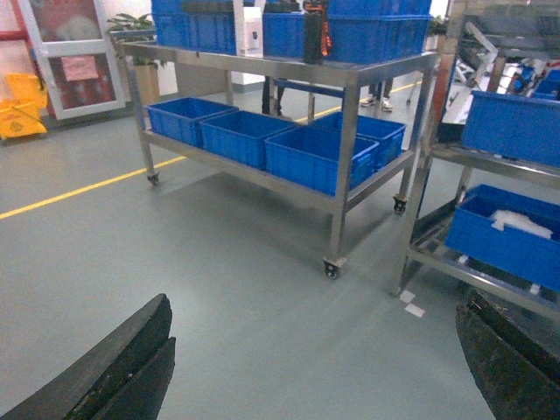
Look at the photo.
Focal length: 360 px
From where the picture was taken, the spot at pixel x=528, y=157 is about 106.1 cm away.
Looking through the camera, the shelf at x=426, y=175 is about 123.4 cm away.
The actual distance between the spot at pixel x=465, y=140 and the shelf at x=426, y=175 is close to 16.5 cm.
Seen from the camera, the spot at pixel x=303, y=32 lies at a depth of 145.8 cm.
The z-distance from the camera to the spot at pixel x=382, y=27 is 133.9 cm.
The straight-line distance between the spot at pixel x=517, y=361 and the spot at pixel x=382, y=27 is 150.3 cm.
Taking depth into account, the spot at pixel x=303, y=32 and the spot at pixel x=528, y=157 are 97.0 cm apart.
